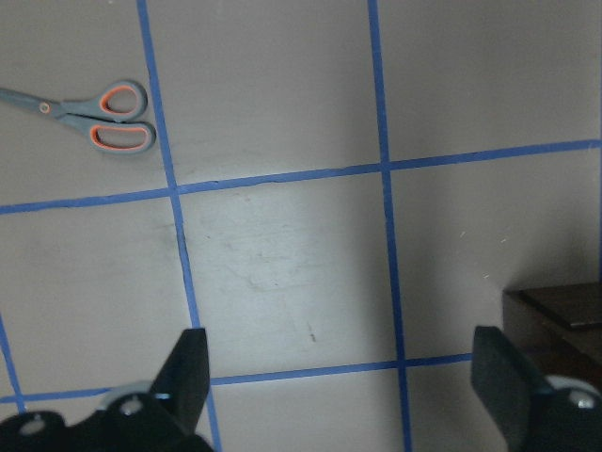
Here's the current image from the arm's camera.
Euclidean distance, fingertips → the scissors seen at 92,117?
(1) 43 cm
(2) 143 cm
(3) 78 cm
Answer: (1) 43 cm
